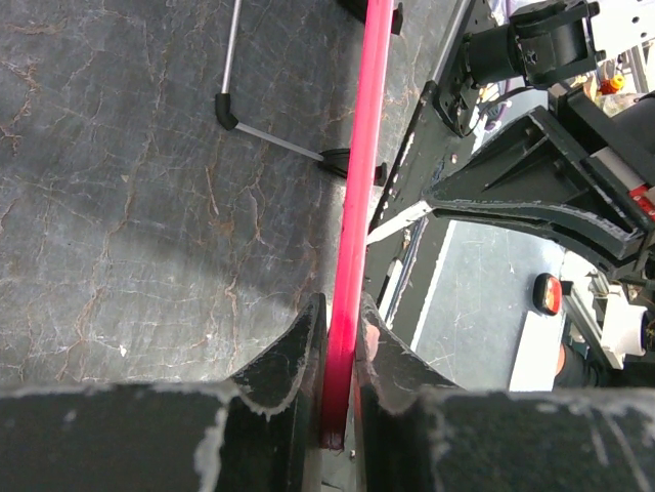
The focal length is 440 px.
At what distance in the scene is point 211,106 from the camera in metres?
0.313

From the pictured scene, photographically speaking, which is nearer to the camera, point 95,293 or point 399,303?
point 95,293

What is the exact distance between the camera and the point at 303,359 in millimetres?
92

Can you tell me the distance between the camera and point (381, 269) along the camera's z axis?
0.448 metres

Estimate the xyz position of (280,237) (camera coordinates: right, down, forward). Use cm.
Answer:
(-3.7, -0.7, 35.8)

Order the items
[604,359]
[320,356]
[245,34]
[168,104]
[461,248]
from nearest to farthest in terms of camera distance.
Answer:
1. [320,356]
2. [168,104]
3. [245,34]
4. [461,248]
5. [604,359]

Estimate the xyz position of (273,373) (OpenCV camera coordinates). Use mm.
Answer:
(-10, 24, 84)

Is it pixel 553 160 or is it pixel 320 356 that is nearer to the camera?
pixel 320 356

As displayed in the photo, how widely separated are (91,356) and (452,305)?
1.337 feet

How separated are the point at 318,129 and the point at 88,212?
0.650ft

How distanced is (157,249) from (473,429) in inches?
11.15

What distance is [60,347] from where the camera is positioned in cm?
25.2

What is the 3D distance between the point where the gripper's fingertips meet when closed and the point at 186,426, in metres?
0.116

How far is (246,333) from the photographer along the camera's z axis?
337 mm

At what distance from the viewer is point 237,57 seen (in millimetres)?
328

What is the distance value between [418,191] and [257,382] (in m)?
0.436

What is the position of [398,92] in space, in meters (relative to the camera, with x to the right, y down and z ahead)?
(0.075, -0.161, 0.464)

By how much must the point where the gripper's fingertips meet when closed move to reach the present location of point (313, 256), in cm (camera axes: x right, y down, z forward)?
(-1.5, -1.0, 23.4)

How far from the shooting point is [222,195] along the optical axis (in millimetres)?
320

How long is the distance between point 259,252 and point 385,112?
20.9 centimetres

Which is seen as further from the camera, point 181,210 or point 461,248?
point 461,248

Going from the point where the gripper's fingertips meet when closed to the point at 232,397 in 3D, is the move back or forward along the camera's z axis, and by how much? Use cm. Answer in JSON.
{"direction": "back", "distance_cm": 11.0}

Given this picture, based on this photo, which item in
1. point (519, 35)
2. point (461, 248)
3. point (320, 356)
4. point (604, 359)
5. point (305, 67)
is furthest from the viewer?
point (604, 359)

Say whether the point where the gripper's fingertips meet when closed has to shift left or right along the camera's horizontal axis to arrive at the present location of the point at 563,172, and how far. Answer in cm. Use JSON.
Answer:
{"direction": "right", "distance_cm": 13.1}

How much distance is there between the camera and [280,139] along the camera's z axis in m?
0.345

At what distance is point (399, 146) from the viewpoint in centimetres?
46.8

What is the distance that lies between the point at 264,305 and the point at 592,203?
0.769ft
